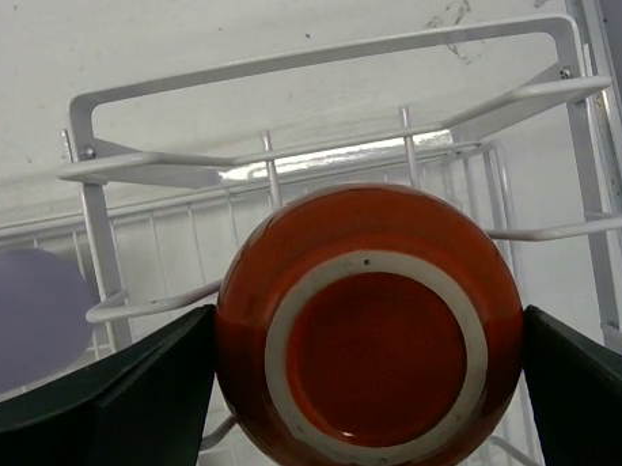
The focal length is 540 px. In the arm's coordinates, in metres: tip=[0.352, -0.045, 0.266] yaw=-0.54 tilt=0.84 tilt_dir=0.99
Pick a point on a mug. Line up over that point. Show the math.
Mug: at (370, 310)
Going straight down, the gripper lands at: (365, 300)
Offset right in the image ≈ 0.000 m
Offset up in the image ≈ 0.002 m
Image right, in the arm's axes = (cos(yaw), sin(yaw)) = (cos(-0.54), sin(-0.54)) = (0.858, -0.514)
Image up, in the arm's axes = (-sin(yaw), cos(yaw)) = (0.514, 0.858)
Move = offset right × image right + offset up × image up = 0.000 × (0.858, -0.514) + 0.002 × (0.514, 0.858) = (0.001, 0.002) m
New position = tip + move = (0.352, -0.045) + (0.001, 0.002) = (0.353, -0.043) m
Distance to move = √(0.001² + 0.002²) = 0.002 m
Lined up before moving (within 0.02 m)? 0.002 < 0.02, so yes
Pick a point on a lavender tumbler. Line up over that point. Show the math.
Lavender tumbler: at (4, 313)
Going straight down, the gripper lands at: (365, 300)
Offset right in the image ≈ -0.186 m
Offset up in the image ≈ -0.025 m
Image right, in the arm's axes = (cos(yaw), sin(yaw)) = (cos(-0.54), sin(-0.54)) = (0.858, -0.514)
Image up, in the arm's axes = (-sin(yaw), cos(yaw)) = (0.514, 0.858)
Move = offset right × image right + offset up × image up = -0.186 × (0.858, -0.514) + (-0.025) × (0.514, 0.858) = (-0.172, 0.074) m
New position = tip + move = (0.352, -0.045) + (-0.172, 0.074) = (0.180, 0.029) m
Distance to move = √((-0.172)² + 0.074²) = 0.187 m
Lined up before moving (within 0.02 m)? 0.187 ≥ 0.02, so no
